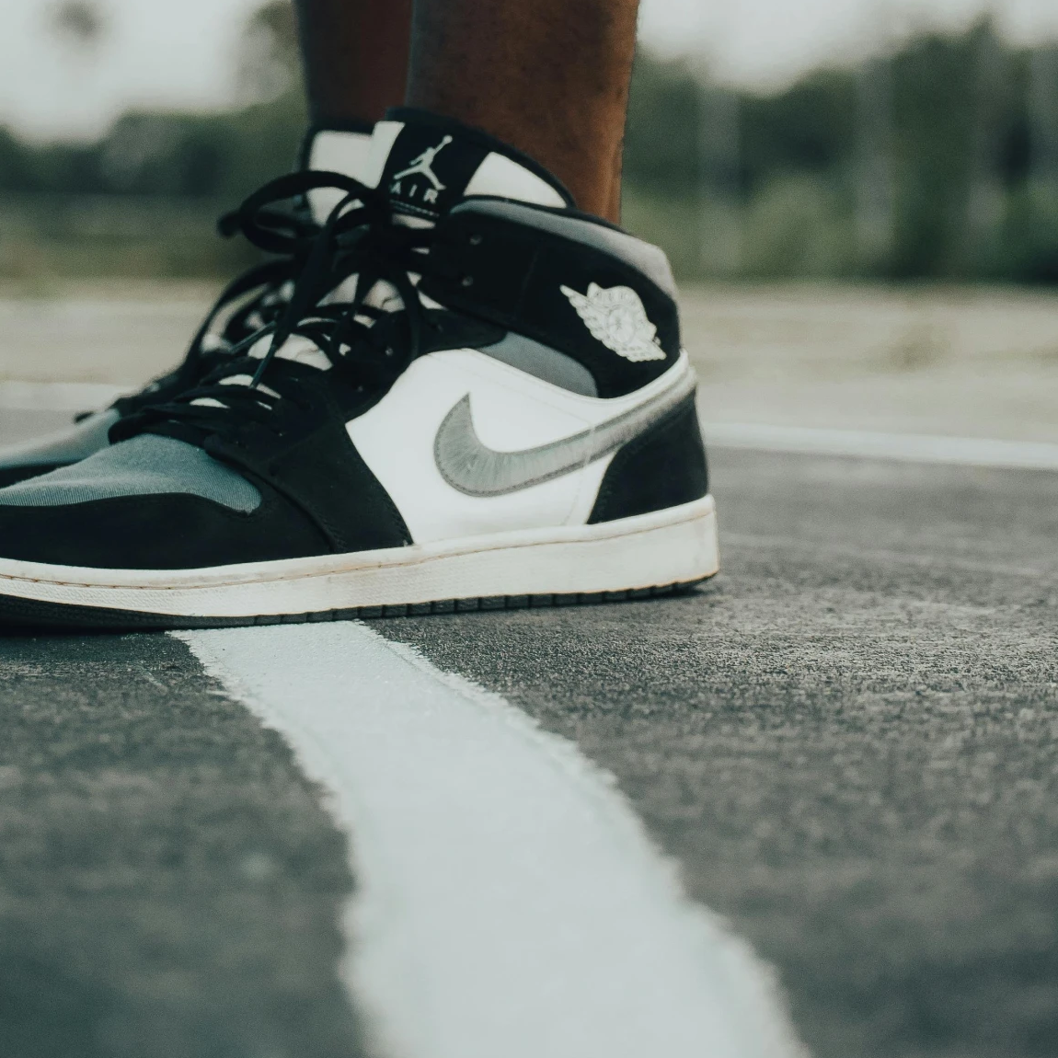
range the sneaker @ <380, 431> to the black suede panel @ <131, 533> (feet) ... 0.4
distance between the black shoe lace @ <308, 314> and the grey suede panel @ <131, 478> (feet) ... 0.4
